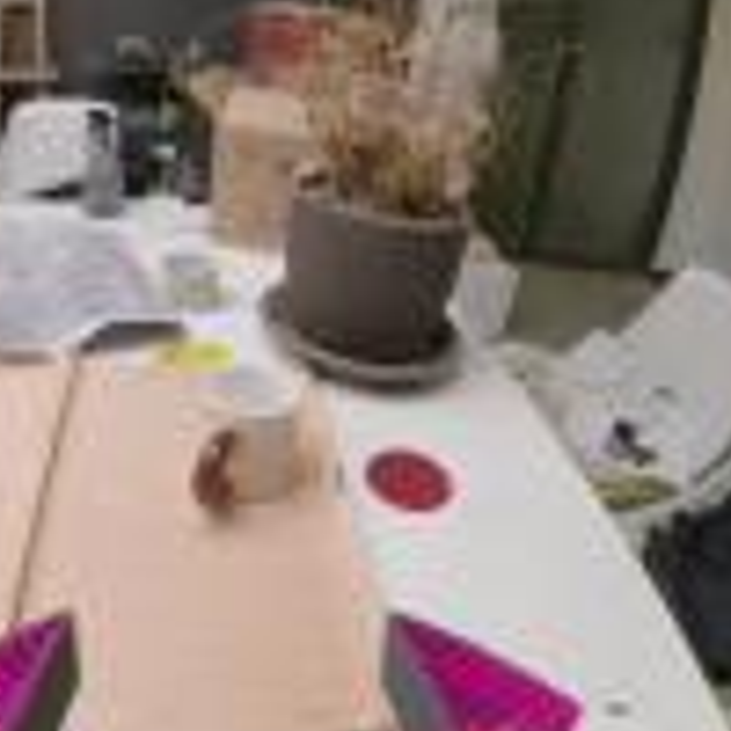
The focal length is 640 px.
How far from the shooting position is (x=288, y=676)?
0.42m

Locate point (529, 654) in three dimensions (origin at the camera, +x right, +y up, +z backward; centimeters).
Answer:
(14.7, -23.4, -48.3)

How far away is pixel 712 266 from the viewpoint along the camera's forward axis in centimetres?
368.6

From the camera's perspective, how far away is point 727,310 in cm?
134.2

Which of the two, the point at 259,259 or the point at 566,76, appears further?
the point at 566,76

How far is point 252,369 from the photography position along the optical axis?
1.931 feet

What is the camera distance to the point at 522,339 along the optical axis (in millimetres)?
2802

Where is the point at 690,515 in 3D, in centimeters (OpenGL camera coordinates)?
(61.2, -26.1, -104.0)

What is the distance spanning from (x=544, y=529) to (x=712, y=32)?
408.5 centimetres

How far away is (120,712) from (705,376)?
1.43 m

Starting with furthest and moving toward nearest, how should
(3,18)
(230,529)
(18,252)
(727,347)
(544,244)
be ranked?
(544,244) > (3,18) > (727,347) > (18,252) > (230,529)

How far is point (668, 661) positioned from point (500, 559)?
0.20m

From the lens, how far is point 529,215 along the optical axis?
354.8cm

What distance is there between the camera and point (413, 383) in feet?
2.66

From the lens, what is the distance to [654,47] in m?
3.17

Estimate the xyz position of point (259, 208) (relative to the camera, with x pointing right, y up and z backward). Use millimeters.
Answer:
(-171, 266, -1045)

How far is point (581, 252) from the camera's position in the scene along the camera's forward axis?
3775 mm

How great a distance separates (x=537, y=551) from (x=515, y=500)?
0.244 feet

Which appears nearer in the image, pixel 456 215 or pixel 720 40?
pixel 456 215

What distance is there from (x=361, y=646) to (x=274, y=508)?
16.8 centimetres

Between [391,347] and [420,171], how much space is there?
0.21 metres

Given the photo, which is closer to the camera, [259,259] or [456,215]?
[456,215]

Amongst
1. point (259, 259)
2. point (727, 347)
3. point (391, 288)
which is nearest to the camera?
point (391, 288)
